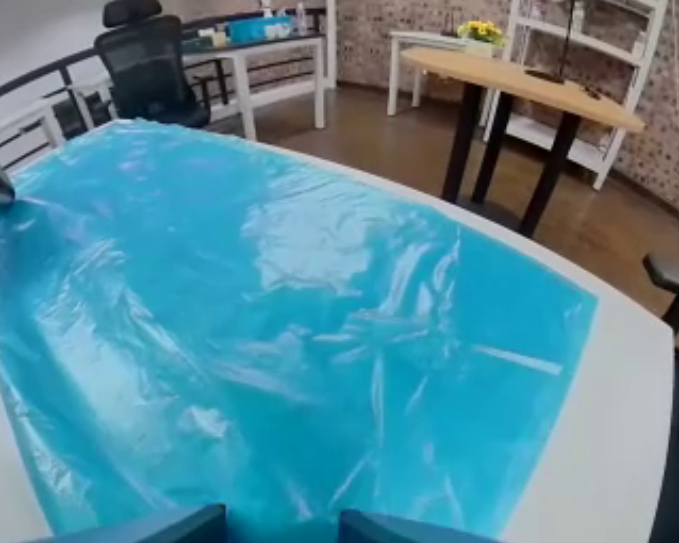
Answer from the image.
which one is more distant pixel 339,111 or pixel 90,109 Answer: pixel 339,111
What's the as-the-crow-flies distance from pixel 3,222 to pixel 405,118 in cm? Leave out the unit. Answer: 325
How far away from the viewer does pixel 405,118 sit in cm? Leave out the unit. Answer: 303
What's the depth to pixel 390,113 in cm? Leave out the unit. Answer: 307
What is the Euclidean distance between pixel 386,135 and pixel 390,113 in cm? Leave out the unit. Answer: 60
which is deeper pixel 13,145 or pixel 3,222 Answer: pixel 13,145
